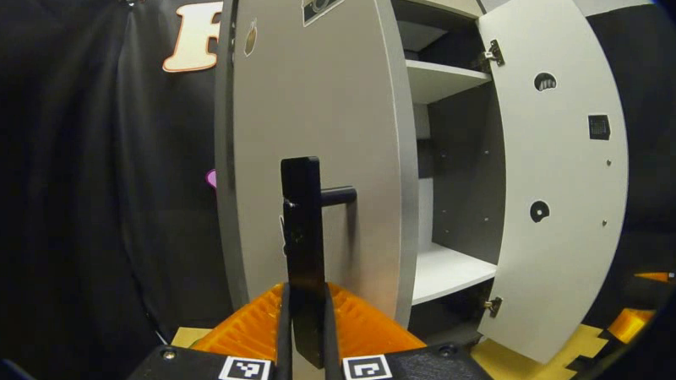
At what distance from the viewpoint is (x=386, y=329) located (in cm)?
10.3

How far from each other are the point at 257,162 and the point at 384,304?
0.18 metres

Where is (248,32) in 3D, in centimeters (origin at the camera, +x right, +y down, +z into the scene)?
(-10.1, -21.1, 25.6)

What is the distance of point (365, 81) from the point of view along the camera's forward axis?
0.14m

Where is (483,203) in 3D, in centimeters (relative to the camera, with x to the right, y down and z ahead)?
(32.8, 4.2, 54.5)

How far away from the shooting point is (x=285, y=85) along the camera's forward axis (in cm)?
20.4

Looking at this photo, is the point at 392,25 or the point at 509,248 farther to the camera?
the point at 509,248

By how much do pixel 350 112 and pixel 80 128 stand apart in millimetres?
686

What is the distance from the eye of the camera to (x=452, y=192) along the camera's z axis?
656 mm

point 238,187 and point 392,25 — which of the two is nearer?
point 392,25

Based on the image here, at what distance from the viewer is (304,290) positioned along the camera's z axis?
129 millimetres

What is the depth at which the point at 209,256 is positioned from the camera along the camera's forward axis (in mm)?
726

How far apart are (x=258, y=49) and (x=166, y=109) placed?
573 mm

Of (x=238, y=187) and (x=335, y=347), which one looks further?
(x=238, y=187)

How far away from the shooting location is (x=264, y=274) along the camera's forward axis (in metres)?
0.27

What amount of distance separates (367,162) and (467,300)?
24.74 inches

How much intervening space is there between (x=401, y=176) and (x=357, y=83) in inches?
2.71

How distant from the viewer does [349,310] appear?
12.1 centimetres

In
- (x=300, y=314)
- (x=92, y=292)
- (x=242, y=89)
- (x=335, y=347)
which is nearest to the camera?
(x=335, y=347)

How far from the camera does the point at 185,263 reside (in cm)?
70.2

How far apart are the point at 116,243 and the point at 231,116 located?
25.05 inches

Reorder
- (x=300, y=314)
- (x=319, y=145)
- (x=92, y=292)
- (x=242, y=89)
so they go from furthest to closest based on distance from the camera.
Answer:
1. (x=92, y=292)
2. (x=242, y=89)
3. (x=319, y=145)
4. (x=300, y=314)

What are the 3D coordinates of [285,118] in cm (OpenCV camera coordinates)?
(-4.2, -6.5, 20.6)
